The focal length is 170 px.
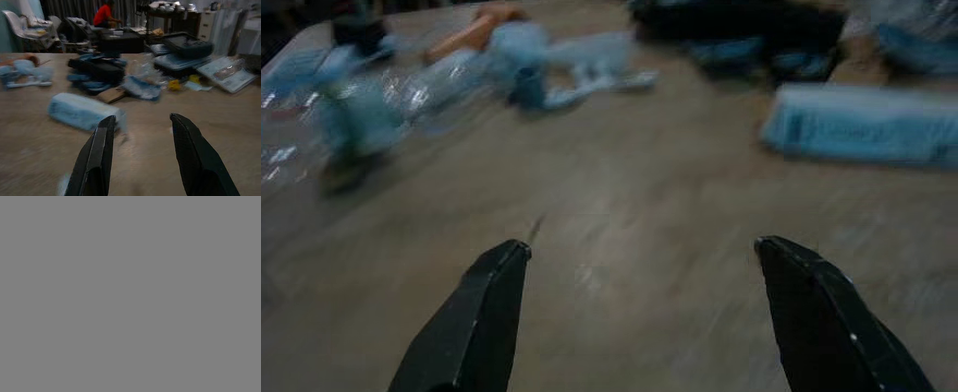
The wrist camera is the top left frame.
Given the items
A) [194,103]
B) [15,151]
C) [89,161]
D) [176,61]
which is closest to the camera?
[89,161]

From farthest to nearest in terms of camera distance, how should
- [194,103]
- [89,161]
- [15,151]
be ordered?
1. [194,103]
2. [15,151]
3. [89,161]

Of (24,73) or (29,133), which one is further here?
(24,73)

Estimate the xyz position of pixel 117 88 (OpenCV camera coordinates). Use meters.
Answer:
(-0.027, -0.017, 0.373)

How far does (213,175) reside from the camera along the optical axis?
65 mm

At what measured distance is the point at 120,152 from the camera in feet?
0.75

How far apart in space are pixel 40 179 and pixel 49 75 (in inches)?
12.47

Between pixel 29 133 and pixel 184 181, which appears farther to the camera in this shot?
pixel 29 133

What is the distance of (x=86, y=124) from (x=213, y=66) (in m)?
0.34

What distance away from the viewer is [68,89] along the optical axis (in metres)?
0.40

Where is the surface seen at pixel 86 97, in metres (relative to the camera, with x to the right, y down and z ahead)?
(-0.094, 0.003, 0.366)

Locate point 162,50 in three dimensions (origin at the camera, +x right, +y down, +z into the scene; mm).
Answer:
(104, -144, 525)

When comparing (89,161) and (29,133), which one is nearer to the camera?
(89,161)

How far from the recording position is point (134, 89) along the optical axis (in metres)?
0.35

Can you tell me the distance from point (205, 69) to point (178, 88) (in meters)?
0.10

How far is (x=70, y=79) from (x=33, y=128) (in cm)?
14.5

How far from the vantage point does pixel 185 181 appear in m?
0.08

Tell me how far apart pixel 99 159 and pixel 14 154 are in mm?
224

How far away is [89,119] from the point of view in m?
0.26

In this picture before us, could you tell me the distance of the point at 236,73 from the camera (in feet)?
1.34

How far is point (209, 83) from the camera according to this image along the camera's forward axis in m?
0.41

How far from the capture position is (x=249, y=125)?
0.886ft

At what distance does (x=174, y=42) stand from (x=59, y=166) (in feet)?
1.43
